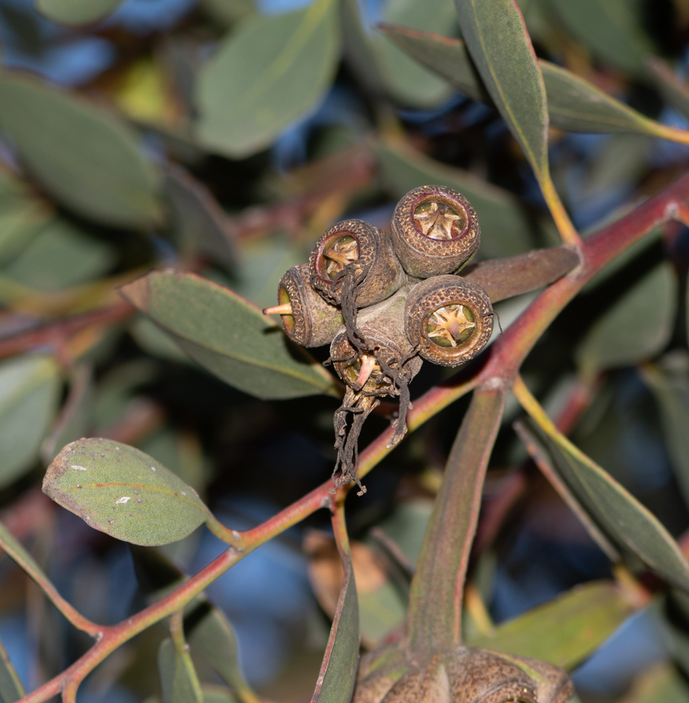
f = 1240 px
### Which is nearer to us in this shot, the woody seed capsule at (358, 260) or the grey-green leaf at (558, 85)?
The woody seed capsule.

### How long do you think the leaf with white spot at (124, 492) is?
0.022 m.

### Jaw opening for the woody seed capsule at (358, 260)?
0.011 m.

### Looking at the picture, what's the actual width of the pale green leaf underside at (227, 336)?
0.012 m.

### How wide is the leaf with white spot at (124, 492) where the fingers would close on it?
0.011 m.

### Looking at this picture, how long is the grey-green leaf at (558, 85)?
0.045 m.

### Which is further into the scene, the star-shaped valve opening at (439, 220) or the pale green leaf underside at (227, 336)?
The pale green leaf underside.

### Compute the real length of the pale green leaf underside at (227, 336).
0.034 m.

